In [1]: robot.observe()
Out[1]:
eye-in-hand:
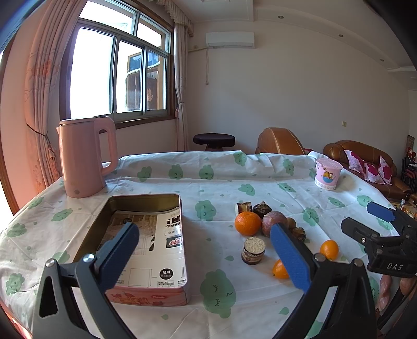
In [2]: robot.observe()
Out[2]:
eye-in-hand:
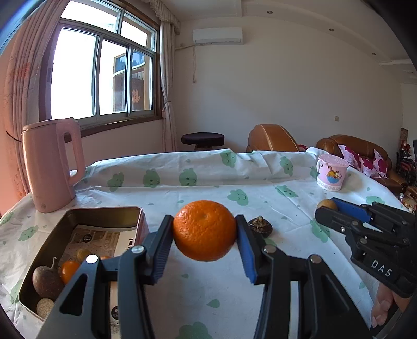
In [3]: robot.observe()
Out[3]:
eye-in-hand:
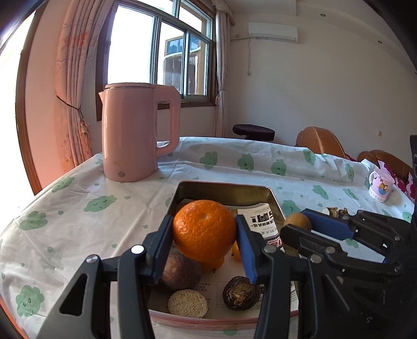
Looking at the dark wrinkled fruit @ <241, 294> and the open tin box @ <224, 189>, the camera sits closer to the dark wrinkled fruit.
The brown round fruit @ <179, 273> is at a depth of 0.12 meters.
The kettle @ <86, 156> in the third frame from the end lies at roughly 0.34 meters from the camera.
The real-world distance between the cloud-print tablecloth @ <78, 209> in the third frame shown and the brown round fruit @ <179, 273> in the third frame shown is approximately 0.24 meters.
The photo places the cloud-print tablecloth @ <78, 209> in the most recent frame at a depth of 0.22 meters.
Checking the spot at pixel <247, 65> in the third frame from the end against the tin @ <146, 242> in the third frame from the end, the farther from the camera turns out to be the spot at pixel <247, 65> in the third frame from the end.
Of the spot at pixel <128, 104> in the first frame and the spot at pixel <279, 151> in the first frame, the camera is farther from the spot at pixel <128, 104> in the first frame.
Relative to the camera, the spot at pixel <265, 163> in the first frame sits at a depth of 0.50 meters.
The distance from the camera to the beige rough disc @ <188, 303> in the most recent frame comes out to 0.10 meters.
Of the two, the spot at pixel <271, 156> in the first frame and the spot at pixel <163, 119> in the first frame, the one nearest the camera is the spot at pixel <271, 156> in the first frame.
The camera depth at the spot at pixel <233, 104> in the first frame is 2.33 meters.
